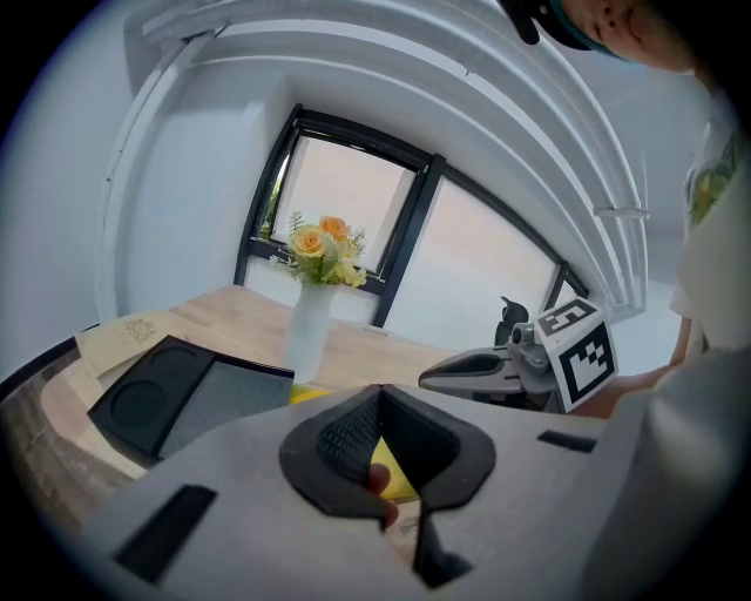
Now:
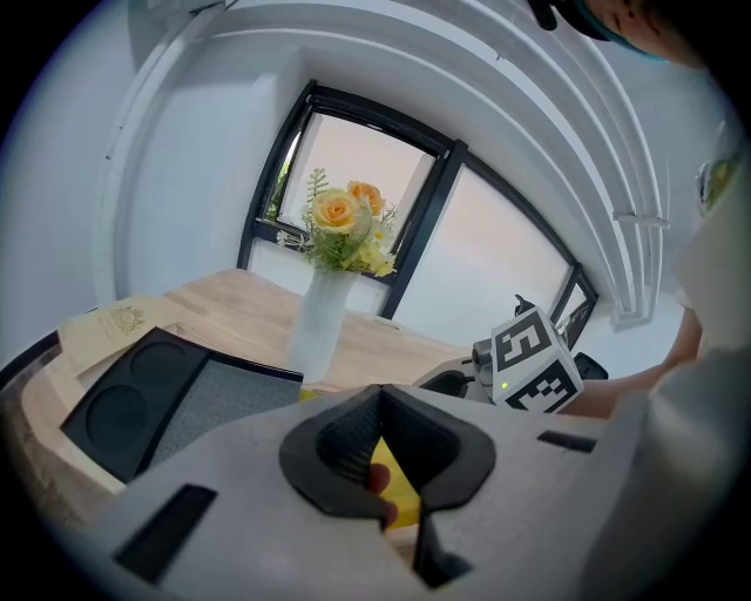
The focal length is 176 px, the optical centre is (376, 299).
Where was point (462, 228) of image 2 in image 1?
[446, 237]
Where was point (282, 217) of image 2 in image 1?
[275, 235]
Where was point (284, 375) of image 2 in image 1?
[278, 372]
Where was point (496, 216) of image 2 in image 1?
[478, 223]
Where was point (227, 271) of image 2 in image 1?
[225, 287]
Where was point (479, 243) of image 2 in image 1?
[463, 250]
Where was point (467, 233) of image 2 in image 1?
[450, 241]
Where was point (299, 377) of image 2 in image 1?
[293, 376]
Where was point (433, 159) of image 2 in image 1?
[414, 174]
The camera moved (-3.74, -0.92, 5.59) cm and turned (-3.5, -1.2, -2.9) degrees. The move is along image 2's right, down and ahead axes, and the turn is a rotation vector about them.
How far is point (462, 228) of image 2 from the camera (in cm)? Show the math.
In image 1: (446, 237)
Lens distortion: too large to triangulate
Depth ≈ 102.0 cm
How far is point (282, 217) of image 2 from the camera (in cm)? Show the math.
In image 1: (275, 235)
Lens distortion: too large to triangulate
Depth ≈ 99.2 cm
